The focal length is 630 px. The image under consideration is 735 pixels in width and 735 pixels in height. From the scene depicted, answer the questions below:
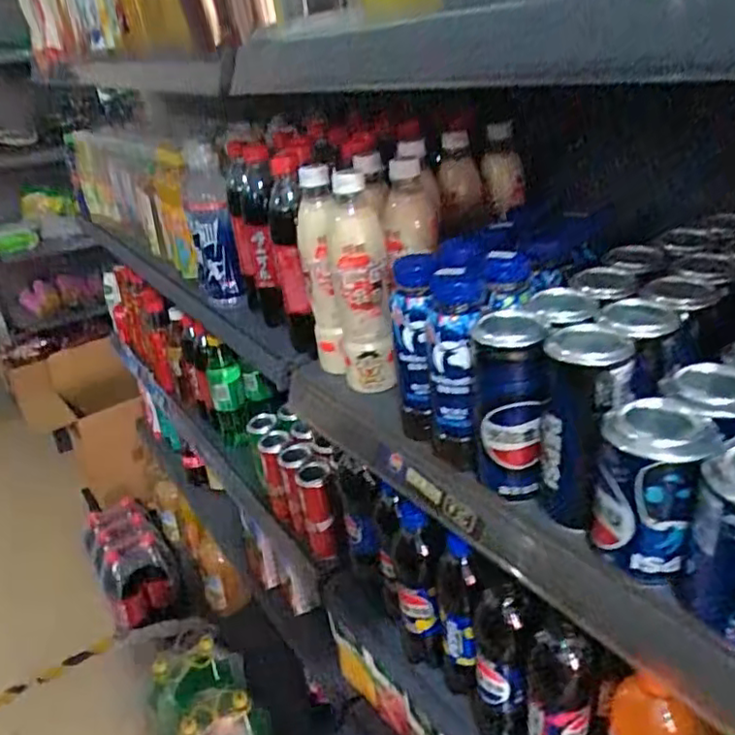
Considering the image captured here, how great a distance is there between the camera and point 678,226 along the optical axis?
1.974 ft

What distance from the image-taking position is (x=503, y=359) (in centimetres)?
44.6

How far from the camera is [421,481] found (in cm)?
57.7

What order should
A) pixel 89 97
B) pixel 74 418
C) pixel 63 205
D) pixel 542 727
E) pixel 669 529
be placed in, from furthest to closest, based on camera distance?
pixel 89 97 → pixel 63 205 → pixel 74 418 → pixel 542 727 → pixel 669 529

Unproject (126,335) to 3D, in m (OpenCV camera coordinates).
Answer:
(-0.643, -0.087, 1.692)

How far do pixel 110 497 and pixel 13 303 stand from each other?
1133 mm

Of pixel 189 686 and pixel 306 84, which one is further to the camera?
pixel 189 686

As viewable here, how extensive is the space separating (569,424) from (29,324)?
2.668 m

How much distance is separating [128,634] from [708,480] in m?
1.725

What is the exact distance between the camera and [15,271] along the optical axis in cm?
249.1

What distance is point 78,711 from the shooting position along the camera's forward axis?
166.9cm

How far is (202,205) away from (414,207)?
40.0 cm

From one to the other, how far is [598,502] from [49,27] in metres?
1.315

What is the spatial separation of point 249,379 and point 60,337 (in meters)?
1.743

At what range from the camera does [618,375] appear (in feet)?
1.357

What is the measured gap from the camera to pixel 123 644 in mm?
1690

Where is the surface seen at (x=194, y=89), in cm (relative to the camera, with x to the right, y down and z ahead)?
(-19.6, -31.4, 71.7)

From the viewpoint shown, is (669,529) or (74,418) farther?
(74,418)

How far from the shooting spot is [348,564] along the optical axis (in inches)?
33.99

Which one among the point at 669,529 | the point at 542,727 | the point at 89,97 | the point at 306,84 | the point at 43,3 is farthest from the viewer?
the point at 89,97

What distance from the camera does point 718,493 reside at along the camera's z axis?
34.5cm

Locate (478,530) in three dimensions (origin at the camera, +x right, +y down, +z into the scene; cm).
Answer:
(9.2, 13.6, 52.6)
